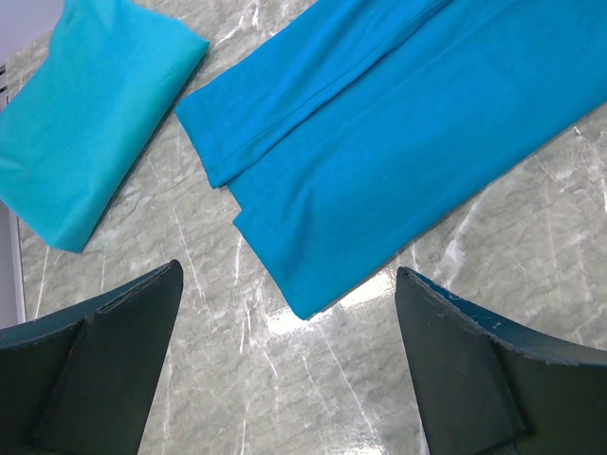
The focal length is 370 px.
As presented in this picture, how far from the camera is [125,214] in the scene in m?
0.359

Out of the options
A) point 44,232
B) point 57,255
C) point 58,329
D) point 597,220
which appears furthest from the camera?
point 57,255

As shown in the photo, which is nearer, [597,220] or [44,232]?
[597,220]

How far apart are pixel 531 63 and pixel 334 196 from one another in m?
0.178

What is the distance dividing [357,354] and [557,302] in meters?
0.136

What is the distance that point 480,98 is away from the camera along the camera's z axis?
28.1 centimetres

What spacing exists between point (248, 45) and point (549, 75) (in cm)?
26.1

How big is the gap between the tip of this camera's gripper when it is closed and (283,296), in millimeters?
149

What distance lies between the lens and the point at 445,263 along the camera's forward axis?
264 mm

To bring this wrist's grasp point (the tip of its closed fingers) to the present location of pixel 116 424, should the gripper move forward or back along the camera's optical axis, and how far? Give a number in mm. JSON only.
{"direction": "back", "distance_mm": 50}

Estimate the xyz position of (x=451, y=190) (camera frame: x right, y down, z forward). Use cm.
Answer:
(11.0, -2.9, 27.1)

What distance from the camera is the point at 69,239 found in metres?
0.346

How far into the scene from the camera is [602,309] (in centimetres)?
23.0

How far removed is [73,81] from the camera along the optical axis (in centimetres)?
39.1

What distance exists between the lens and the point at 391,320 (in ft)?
0.872

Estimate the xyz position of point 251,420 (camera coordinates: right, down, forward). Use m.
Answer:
(-0.038, 0.144, 0.278)

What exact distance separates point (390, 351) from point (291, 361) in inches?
2.91

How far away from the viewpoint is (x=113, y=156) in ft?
1.142

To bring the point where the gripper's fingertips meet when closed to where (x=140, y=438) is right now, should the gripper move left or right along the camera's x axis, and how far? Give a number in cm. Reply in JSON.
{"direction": "left", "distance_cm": 4.5}

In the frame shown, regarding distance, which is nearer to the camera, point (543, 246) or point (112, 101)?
point (543, 246)

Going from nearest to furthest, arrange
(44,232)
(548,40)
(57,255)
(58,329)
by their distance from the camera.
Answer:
1. (58,329)
2. (548,40)
3. (44,232)
4. (57,255)

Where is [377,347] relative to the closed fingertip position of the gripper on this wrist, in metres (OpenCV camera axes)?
(0.060, 0.066, 0.115)

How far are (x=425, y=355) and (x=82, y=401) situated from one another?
9.2cm

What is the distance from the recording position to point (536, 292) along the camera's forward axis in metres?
0.243

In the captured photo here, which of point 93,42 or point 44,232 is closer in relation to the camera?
point 44,232

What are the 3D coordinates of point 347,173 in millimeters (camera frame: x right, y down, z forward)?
(36, -45, 298)

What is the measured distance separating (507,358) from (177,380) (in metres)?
0.292
